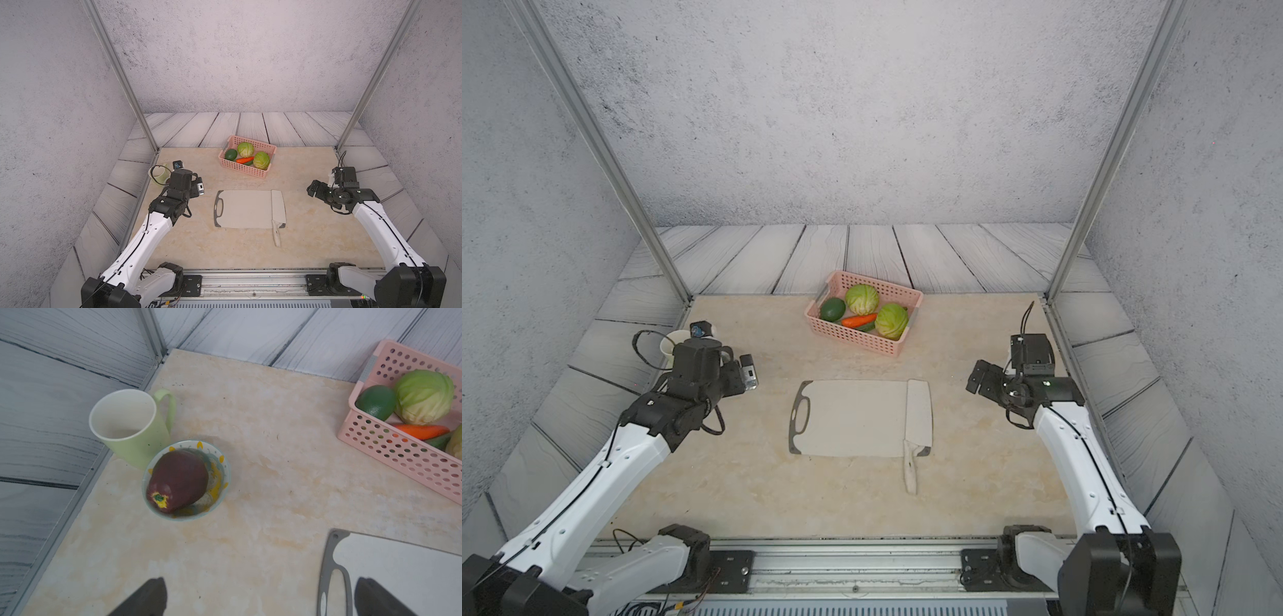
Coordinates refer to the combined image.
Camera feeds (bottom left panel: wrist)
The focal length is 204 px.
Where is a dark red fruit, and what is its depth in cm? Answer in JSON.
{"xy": [177, 481], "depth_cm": 25.7}
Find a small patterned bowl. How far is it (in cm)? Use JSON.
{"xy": [223, 470], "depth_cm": 29.8}
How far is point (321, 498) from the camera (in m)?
0.33
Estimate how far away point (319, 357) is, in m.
0.46
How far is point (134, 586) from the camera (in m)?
0.27
